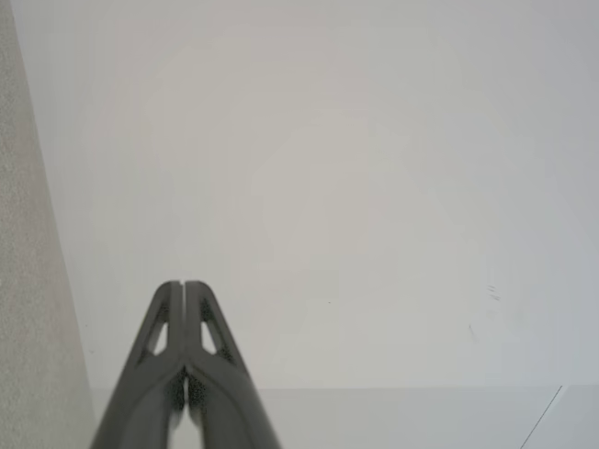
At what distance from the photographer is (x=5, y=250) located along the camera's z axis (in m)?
0.265

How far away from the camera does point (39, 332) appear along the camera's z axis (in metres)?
0.325

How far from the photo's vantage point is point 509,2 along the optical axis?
0.462 metres

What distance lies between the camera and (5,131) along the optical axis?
0.273 meters

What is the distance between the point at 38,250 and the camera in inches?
12.85

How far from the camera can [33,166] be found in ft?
1.079

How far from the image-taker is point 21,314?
287mm
